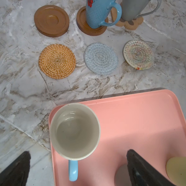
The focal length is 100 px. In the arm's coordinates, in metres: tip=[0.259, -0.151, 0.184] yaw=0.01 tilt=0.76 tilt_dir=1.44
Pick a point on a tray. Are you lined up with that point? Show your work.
Tray: pixel (140, 120)
Going straight down, the gripper lands at: (67, 141)
Gap right in the picture ≈ 0.204 m
Gap up in the picture ≈ 0.048 m
Picture right, in the arm's axes = (cos(yaw), sin(yaw)) = (cos(0.01), sin(0.01)) = (1.000, 0.010)
Picture up, in the arm's axes = (-sin(yaw), cos(yaw)) = (-0.010, 1.000)
Move = gap right × picture right + gap up × picture up = 0.204 × (1.000, 0.010) + 0.048 × (-0.010, 1.000) = (0.204, 0.050) m
New position = tip + move = (0.259, -0.151) + (0.204, 0.050) = (0.463, -0.101) m
Distance to move = √(0.204² + 0.050²) = 0.210 m
Lined up (within 0.02 m)? 0.210 ≥ 0.02, so no
